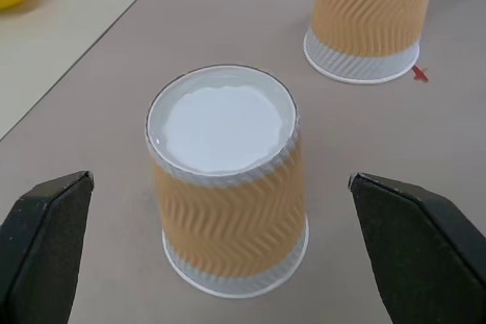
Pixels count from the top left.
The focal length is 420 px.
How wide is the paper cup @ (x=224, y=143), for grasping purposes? 0.056 m
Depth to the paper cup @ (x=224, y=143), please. 0.144 m
